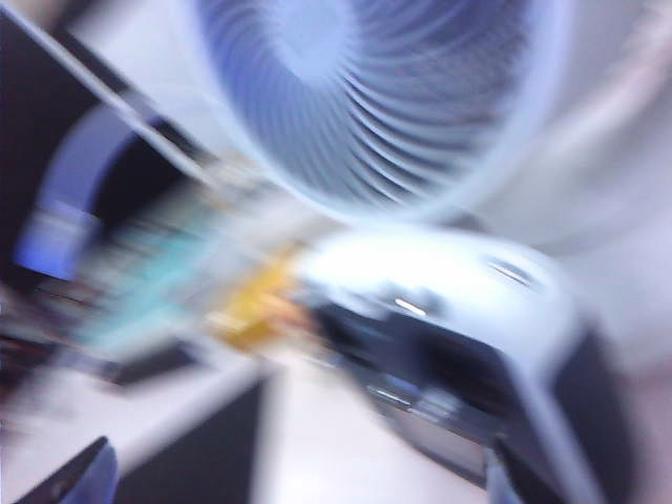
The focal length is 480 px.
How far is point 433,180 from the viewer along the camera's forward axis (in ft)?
0.659

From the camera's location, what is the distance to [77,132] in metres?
0.544

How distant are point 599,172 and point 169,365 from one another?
586mm

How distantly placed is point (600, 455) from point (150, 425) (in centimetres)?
56.3

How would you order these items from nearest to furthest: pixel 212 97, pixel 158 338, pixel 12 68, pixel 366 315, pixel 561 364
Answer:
pixel 561 364 → pixel 366 315 → pixel 212 97 → pixel 12 68 → pixel 158 338

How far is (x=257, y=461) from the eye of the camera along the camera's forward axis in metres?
0.418

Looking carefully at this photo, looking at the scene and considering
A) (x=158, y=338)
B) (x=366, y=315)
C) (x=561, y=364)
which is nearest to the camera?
(x=561, y=364)

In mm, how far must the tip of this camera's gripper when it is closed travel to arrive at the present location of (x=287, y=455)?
335

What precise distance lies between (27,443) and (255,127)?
935 millimetres

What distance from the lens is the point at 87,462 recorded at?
9.7 centimetres

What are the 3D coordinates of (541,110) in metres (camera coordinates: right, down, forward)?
(0.066, -0.046, 0.159)

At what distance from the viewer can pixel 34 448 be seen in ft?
2.761

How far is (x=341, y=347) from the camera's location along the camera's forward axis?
0.878ft

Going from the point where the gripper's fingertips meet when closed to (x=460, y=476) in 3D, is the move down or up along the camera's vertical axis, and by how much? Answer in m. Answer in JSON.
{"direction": "down", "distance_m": 0.093}

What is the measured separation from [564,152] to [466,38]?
0.147 meters

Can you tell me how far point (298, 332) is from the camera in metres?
0.412

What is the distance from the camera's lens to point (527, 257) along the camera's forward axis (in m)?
0.172

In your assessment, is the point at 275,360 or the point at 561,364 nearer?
the point at 561,364

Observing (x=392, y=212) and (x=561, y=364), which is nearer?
(x=561, y=364)

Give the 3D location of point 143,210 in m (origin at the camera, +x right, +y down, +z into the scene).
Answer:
(-0.254, -0.051, 0.612)

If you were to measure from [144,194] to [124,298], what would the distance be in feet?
0.712

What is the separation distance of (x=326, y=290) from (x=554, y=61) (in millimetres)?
141

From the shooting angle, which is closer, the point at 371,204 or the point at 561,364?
the point at 561,364

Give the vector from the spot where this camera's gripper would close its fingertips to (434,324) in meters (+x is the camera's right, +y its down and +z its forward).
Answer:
(0.044, -0.008, 0.088)

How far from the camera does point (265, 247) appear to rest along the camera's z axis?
23.75 inches

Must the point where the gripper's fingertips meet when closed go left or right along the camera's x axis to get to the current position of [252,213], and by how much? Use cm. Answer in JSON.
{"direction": "left", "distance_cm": 9.6}

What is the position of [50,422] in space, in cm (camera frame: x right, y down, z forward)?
(-53.5, 31.7, 88.0)
